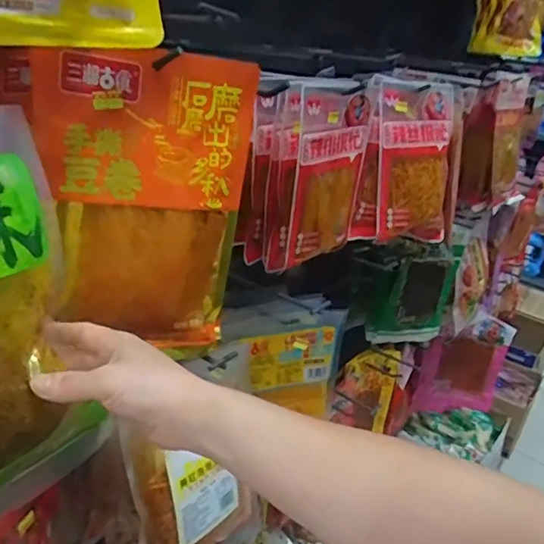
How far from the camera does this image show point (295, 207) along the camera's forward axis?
65.7 centimetres

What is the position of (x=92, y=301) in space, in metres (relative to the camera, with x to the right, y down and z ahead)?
(-0.146, 0.024, 0.451)

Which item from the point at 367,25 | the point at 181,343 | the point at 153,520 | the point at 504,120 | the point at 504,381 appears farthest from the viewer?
the point at 504,381

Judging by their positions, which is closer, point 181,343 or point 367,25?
point 181,343

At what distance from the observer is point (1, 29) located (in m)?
0.305

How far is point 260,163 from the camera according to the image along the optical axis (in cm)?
67.7

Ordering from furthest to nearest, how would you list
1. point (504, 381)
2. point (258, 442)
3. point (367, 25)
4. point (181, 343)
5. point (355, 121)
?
point (504, 381), point (367, 25), point (355, 121), point (181, 343), point (258, 442)

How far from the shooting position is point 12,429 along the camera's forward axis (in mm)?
349

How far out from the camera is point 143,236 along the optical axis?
45.6cm

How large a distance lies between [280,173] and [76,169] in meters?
0.291

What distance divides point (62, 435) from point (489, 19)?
1.104 metres

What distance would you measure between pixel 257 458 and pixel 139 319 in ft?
0.595

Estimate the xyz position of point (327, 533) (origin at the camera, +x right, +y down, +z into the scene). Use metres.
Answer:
(0.032, 0.151, 0.319)

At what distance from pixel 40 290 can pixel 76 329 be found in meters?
0.046

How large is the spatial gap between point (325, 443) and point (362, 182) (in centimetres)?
49.3

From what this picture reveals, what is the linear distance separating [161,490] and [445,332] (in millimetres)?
952

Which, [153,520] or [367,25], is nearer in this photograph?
[153,520]

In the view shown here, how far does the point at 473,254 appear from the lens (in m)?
1.213

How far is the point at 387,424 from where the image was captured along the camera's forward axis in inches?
51.22

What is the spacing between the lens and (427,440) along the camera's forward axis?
152.3cm

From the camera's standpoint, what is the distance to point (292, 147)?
65.0 cm

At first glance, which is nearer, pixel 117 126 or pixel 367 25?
pixel 117 126

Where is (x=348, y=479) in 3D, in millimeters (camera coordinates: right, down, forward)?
(43, 118, 314)
